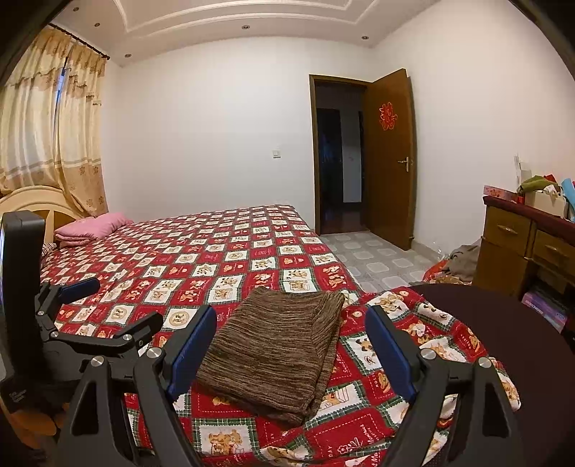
i need the depth for the spot at x=100, y=301
a. 97 centimeters
b. 208 centimeters
c. 45 centimeters
-> c. 45 centimeters
How far does the spot at x=366, y=126 lie from the point of view of this shot?
a. 137 centimeters
b. 259 centimeters
c. 928 centimeters
d. 490 centimeters
-> b. 259 centimeters
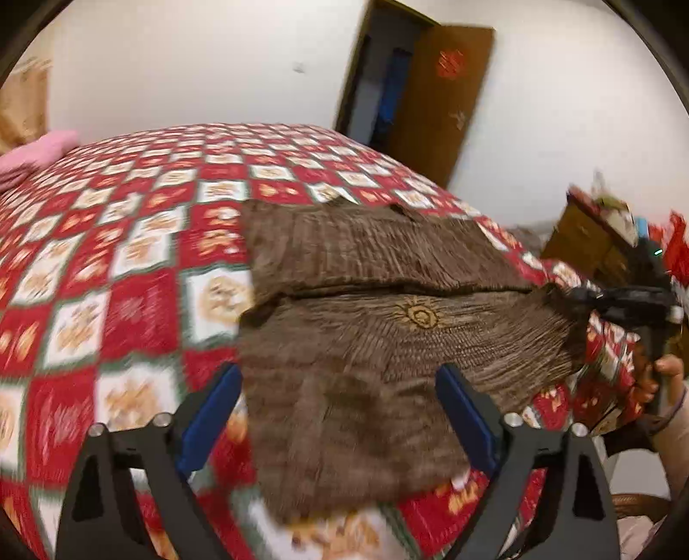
i need the depth for the spot at x=187, y=362
a. 14 centimeters
b. 24 centimeters
c. 9 centimeters
-> a. 14 centimeters
How far does the spot at x=204, y=155 lie from the point of view of this shot?
a. 50 centimeters
b. 17 centimeters
c. 29 centimeters
-> a. 50 centimeters
